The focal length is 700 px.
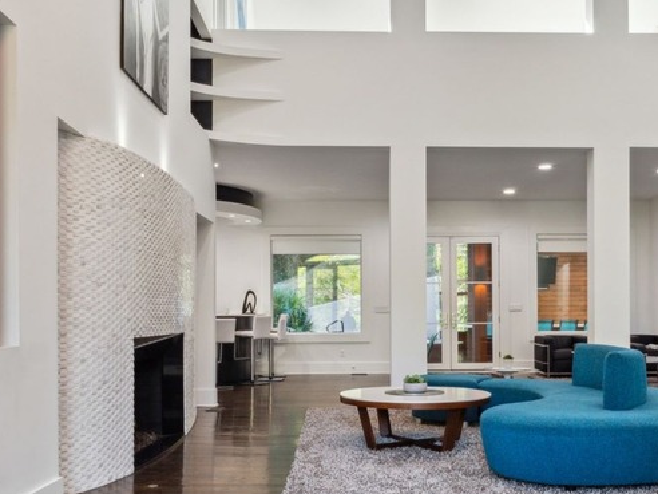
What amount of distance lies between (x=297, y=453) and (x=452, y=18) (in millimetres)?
8811

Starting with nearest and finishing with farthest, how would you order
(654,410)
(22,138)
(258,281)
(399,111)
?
(22,138), (654,410), (399,111), (258,281)

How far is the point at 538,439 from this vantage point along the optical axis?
398 cm

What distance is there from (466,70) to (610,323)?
10.3 ft

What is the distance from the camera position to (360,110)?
25.4 feet

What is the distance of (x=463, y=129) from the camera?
25.4ft

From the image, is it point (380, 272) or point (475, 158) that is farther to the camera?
point (380, 272)

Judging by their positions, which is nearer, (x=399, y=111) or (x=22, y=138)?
(x=22, y=138)

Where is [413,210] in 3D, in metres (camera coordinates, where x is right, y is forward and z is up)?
(0.93, 7.65, 0.36)

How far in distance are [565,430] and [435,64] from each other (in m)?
4.88

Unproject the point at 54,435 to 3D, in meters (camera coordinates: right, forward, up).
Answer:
(-1.50, 3.76, -1.04)

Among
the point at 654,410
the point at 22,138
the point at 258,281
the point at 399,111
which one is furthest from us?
the point at 258,281

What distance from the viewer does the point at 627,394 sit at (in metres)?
4.27

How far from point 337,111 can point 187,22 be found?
1781 millimetres

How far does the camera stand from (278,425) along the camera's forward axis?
6.50 meters

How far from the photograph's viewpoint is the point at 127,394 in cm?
454

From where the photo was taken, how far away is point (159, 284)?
5207 mm

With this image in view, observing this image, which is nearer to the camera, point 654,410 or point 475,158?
point 654,410

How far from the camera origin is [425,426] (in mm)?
6265

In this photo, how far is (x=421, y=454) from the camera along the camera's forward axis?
16.4 feet

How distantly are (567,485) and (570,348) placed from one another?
6156 millimetres

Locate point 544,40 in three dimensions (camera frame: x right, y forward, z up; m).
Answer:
(2.35, 7.76, 2.19)

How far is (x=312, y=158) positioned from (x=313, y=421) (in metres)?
3.28
